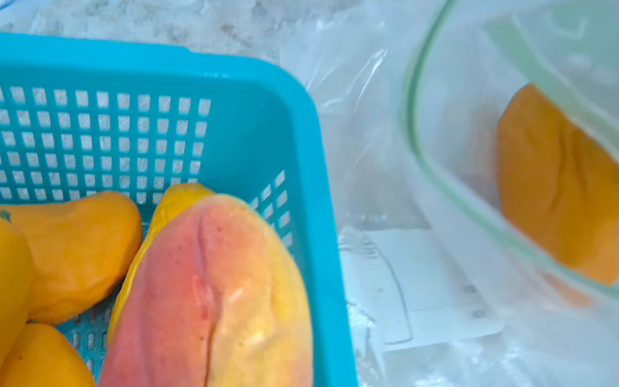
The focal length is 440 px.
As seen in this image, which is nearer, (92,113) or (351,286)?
(92,113)

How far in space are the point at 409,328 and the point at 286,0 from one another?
28.0 cm

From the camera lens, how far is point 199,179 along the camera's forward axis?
10.53 inches

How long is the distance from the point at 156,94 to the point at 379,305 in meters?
0.198

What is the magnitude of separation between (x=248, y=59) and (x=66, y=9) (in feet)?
0.679

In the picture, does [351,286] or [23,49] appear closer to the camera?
[23,49]

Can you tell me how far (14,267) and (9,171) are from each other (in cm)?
11.4

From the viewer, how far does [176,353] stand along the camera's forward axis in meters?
0.067

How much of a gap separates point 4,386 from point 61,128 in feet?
0.421

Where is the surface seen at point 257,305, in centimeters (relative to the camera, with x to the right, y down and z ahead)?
(-0.9, 1.9, 7.7)

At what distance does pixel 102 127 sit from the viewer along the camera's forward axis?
8.85 inches

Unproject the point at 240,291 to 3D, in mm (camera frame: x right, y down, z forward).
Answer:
(-12, 16, 76)

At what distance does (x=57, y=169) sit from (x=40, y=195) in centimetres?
2.6

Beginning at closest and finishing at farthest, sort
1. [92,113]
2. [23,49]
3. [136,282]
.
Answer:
[136,282] → [23,49] → [92,113]

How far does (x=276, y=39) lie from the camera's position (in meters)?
0.396

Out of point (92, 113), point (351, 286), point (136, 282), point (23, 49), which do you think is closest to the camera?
point (136, 282)

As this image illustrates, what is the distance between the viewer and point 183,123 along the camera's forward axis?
0.237 meters

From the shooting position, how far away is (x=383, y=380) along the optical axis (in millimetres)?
295

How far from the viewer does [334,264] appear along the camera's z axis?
200 millimetres

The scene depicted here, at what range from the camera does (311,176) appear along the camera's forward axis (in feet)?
0.711

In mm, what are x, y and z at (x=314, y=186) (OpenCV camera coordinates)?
(0, -2, 215)

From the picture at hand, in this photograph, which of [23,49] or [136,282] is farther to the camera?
[23,49]

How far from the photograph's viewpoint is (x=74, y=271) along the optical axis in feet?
0.663
